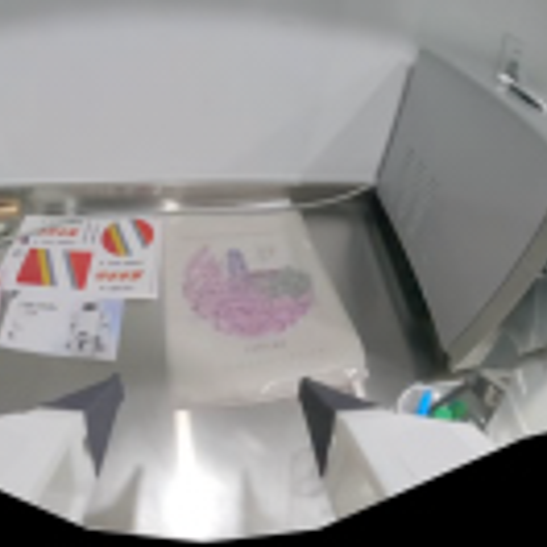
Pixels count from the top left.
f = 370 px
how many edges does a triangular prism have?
Nine
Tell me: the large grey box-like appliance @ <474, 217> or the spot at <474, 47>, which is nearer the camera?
the large grey box-like appliance @ <474, 217>
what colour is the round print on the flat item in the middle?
It's mostly pink-purple, with a greyish-green patch on the right.
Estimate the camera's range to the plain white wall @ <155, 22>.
34.4 centimeters
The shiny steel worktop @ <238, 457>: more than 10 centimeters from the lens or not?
yes
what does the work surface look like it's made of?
Shiny metal, probably stainless steel.
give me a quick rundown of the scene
Two gripper fingers reach over a shiny surface with a pale, flat printed item lying between them. Some printed sheets with red and yellow graphics are on the left, and a big grey box-like unit stands on the right. There's a plain pale wall behind, and a container of small coloured bits at the lower right.
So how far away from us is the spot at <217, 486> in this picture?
29.6 centimeters
